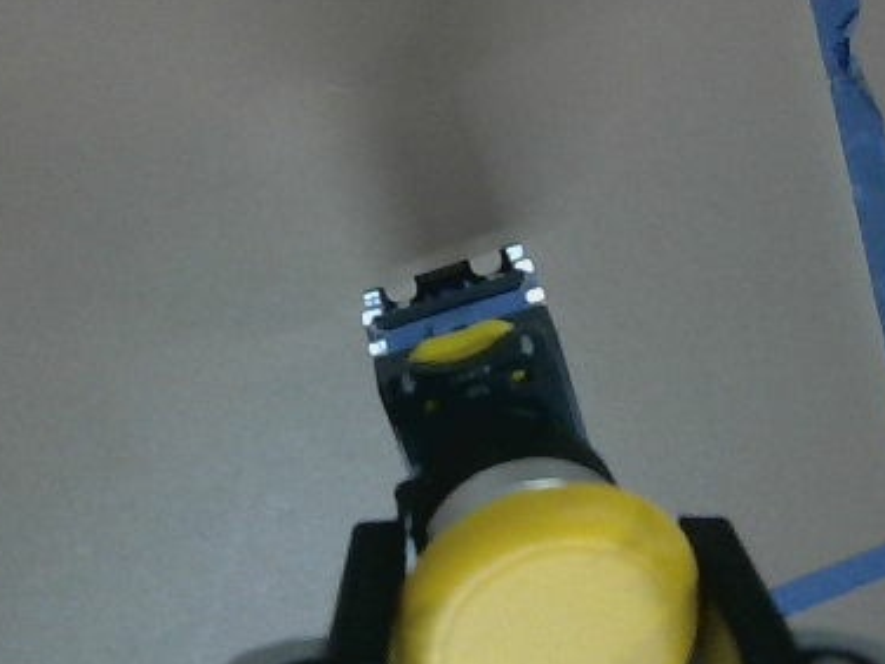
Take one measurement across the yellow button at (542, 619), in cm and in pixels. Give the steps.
True size ≈ 3.7 cm
Edge pixels: (401, 619), (695, 619)
Apparent size = 695 - 401 = 294 px
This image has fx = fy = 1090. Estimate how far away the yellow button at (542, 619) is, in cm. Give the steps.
Distance = focal length × true size / apparent size = 1090 × 3.7 / 294 = 13.7 cm
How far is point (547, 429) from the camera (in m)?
0.168
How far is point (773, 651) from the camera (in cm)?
12.0
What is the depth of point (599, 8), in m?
0.214
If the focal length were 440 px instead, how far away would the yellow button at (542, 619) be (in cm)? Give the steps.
Distance = focal length × true size / apparent size = 440 × 3.7 / 294 = 5.5 cm
